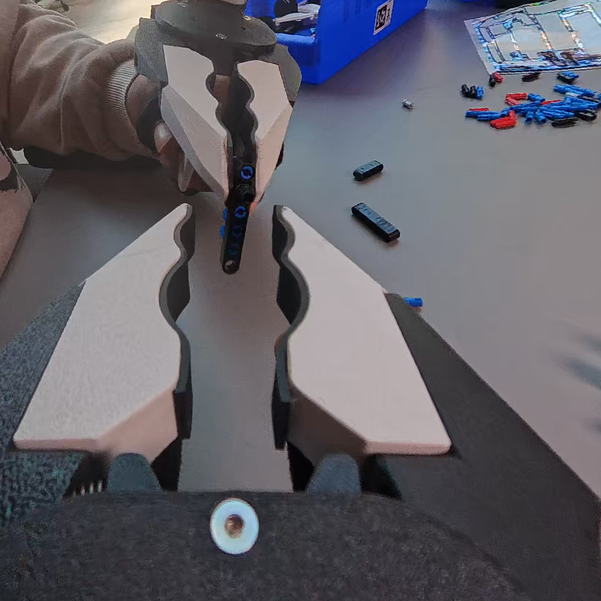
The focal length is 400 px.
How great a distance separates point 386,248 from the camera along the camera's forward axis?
265 millimetres

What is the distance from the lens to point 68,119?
0.299 m

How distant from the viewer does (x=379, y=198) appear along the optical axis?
296mm

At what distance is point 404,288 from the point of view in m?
0.246

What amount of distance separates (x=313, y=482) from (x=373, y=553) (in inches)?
0.46

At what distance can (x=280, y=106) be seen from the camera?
184 mm

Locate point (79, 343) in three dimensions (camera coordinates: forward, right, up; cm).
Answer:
(7.5, -4.4, -0.8)

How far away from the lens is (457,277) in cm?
24.9

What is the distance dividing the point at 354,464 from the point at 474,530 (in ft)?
0.053

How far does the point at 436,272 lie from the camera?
0.252m

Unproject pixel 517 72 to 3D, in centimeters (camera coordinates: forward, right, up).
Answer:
(39.9, 20.8, 22.5)

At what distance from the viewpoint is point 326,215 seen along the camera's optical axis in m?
0.286

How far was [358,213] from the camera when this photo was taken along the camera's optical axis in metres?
0.278

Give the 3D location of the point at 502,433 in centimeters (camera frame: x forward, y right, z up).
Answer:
(7.4, 3.1, -2.0)
